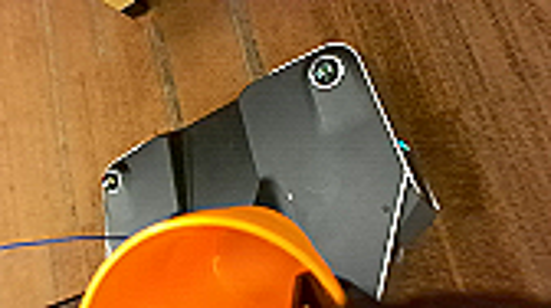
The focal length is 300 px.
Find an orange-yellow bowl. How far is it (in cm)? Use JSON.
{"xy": [214, 263], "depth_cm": 16.6}
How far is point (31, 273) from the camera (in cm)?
125.4
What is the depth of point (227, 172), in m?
0.557
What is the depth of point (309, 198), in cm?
44.5
